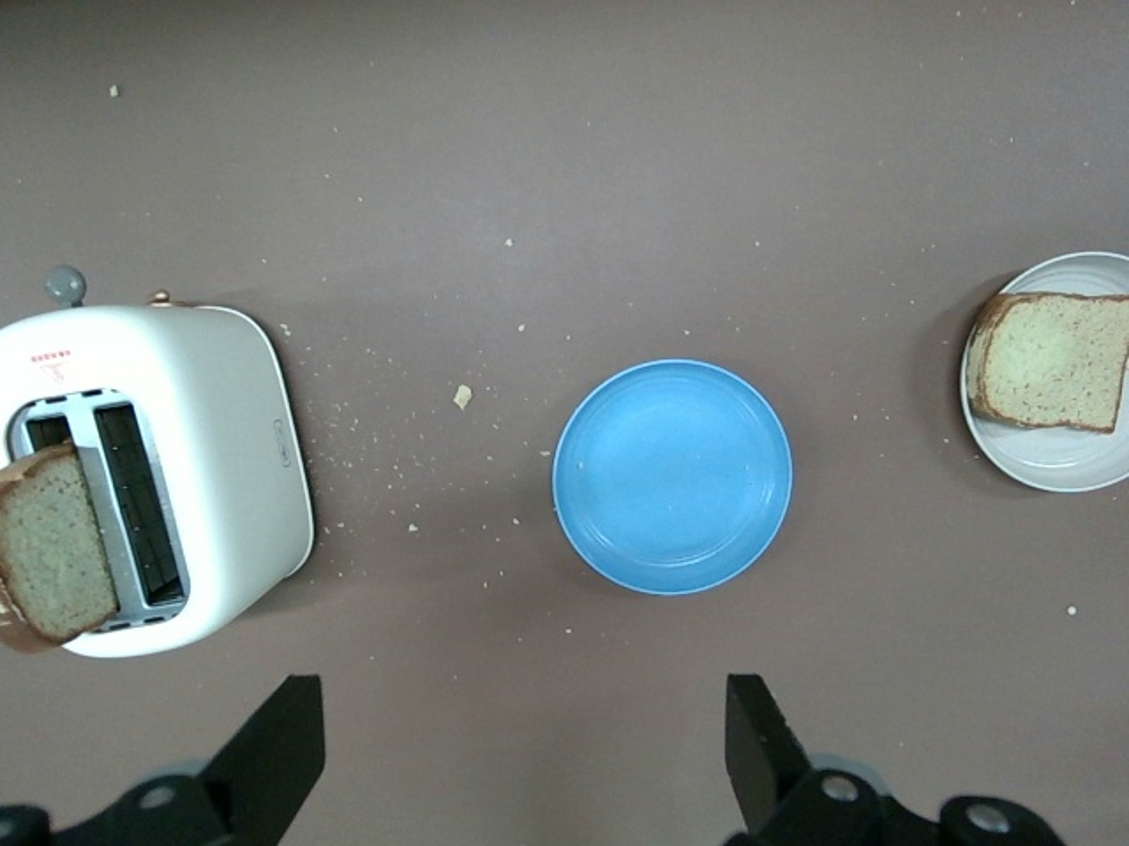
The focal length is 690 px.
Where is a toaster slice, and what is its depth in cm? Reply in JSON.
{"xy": [55, 547], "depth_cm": 38.7}
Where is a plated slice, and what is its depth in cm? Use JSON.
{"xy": [1055, 360], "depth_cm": 54.7}
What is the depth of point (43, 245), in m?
0.549
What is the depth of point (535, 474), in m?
0.584
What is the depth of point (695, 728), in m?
0.618
